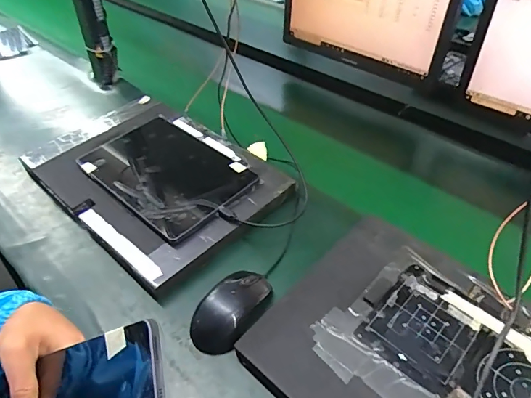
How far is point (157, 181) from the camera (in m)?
0.621
